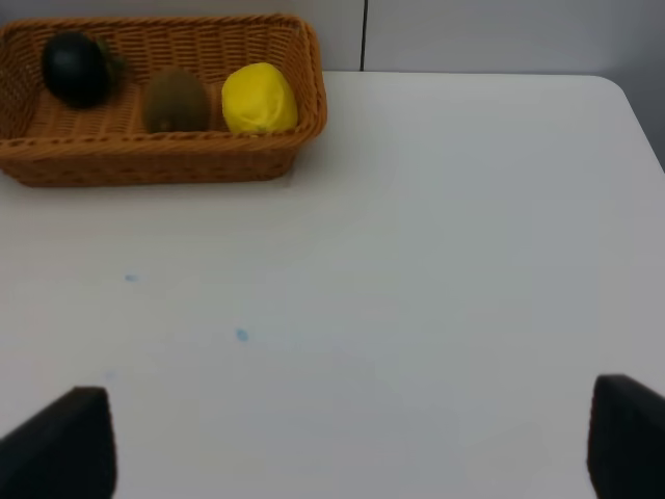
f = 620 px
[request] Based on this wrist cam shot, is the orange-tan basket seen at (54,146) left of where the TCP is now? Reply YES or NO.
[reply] YES
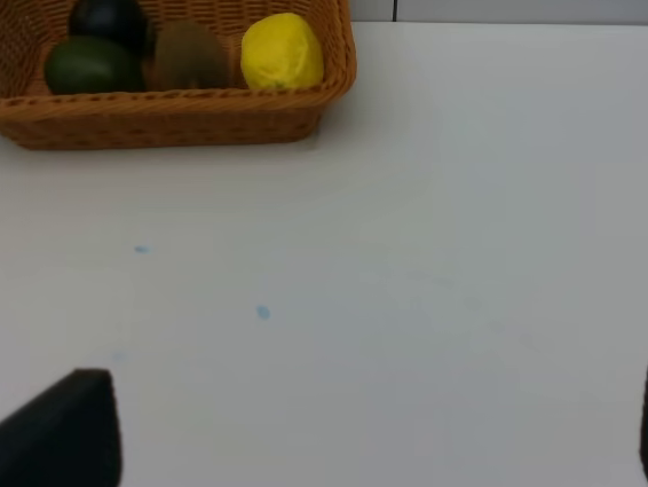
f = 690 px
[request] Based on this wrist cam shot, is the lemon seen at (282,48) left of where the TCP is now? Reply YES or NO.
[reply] YES
